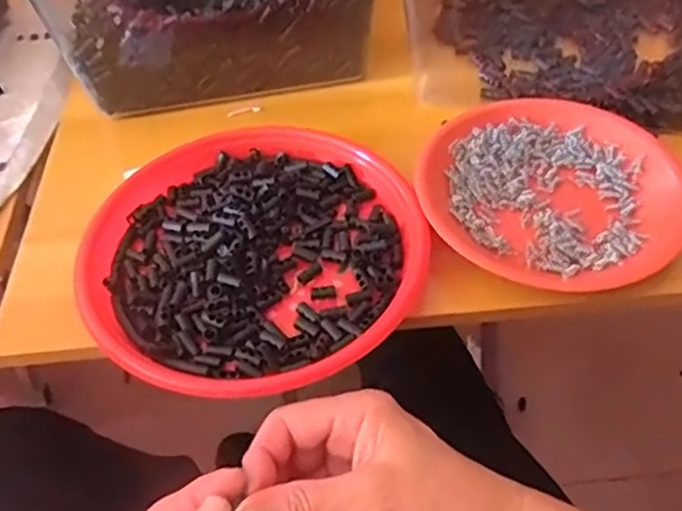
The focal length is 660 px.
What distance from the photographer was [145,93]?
57.5 centimetres

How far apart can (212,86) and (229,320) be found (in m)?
0.253

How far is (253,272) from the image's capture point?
0.455 meters

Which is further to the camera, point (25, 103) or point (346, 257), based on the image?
point (25, 103)

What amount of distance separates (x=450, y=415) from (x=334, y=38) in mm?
354

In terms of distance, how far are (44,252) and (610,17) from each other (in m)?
0.563

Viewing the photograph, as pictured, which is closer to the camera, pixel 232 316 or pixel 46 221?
pixel 232 316

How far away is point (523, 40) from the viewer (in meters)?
0.620

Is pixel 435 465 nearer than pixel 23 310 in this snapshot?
Yes

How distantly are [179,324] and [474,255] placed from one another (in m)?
0.203

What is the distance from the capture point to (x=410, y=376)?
1.992 feet

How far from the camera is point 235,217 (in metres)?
0.479

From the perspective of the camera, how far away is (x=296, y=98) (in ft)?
1.953

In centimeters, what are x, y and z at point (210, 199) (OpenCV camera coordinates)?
(-10.1, -4.3, 50.8)

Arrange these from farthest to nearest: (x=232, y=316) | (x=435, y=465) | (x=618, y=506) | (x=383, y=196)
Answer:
(x=618, y=506), (x=383, y=196), (x=232, y=316), (x=435, y=465)

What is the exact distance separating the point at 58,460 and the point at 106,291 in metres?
0.201

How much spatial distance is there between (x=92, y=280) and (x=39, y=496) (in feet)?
0.682

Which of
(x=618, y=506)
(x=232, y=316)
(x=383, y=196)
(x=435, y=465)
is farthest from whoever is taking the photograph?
(x=618, y=506)

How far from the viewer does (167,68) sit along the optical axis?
567 mm

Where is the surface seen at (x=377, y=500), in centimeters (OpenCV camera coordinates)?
(1.5, 10.3, 27.5)

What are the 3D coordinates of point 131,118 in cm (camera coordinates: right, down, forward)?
(-18.7, -12.2, 59.0)

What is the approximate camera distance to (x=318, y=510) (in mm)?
277

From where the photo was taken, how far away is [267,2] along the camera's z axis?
53.4 cm
